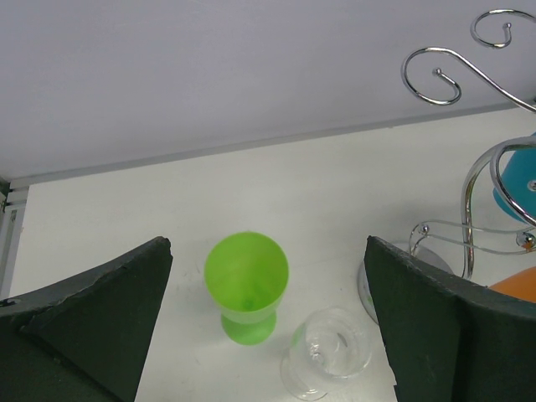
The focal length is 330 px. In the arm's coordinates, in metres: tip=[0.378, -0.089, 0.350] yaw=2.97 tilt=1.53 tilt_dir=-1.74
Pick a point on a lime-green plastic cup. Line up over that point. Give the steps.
Lime-green plastic cup: pixel (246, 267)
Where the gripper would land: (255, 377)
Gap right in the image ≈ -0.016 m
Gap up in the image ≈ 0.097 m
Image right, in the arm's axes = (cos(yaw), sin(yaw)) = (cos(2.97), sin(2.97)) = (-0.985, 0.171)
Image up, in the arm's axes = (-sin(yaw), cos(yaw)) = (-0.171, -0.985)
Move = gap right × image right + gap up × image up = -0.016 × (-0.985, 0.171) + 0.097 × (-0.171, -0.985) = (-0.001, -0.098) m
New position = tip + move = (0.378, -0.089) + (-0.001, -0.098) = (0.377, -0.187) m
Length of the move = √((-0.001)² + (-0.098)²) = 0.098 m
Lined up before the move (within 0.02 m)? 0.098 ≥ 0.02, so no
